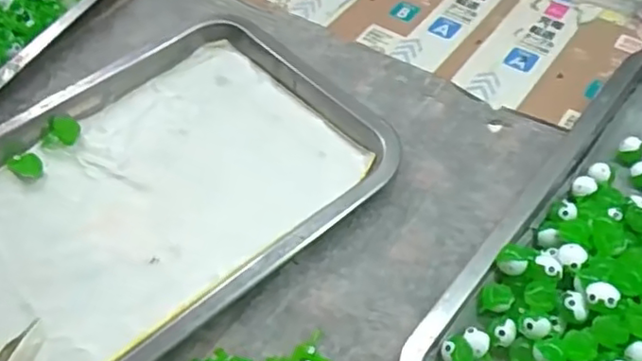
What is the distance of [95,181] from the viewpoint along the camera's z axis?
1.361ft

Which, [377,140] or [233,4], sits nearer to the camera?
[377,140]

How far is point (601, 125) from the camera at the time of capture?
39.3 centimetres

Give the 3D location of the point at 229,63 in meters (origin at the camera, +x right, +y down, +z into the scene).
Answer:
(-0.067, -0.087, 0.471)

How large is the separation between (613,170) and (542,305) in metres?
0.109

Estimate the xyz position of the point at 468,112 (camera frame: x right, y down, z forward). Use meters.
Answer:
(0.099, -0.046, 0.427)

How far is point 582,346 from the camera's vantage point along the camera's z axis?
303 millimetres

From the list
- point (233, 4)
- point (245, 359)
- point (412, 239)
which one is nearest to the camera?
point (245, 359)

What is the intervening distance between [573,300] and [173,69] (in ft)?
1.024

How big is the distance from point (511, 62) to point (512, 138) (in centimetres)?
7.1

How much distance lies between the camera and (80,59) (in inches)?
19.44

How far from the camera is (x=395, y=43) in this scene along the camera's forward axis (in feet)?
1.572

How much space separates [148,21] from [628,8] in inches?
14.52

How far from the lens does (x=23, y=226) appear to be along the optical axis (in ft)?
1.311

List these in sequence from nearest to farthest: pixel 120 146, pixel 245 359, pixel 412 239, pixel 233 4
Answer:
pixel 245 359
pixel 412 239
pixel 120 146
pixel 233 4

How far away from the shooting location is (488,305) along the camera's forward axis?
1.077ft

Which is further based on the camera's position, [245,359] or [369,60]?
[369,60]

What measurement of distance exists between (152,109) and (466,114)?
8.56 inches

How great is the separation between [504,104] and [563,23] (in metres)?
0.098

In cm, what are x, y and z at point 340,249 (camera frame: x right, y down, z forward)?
(1.2, 3.9, 37.2)

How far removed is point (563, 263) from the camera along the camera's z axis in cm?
33.0

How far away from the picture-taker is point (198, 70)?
470 millimetres

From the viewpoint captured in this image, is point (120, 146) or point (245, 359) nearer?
point (245, 359)
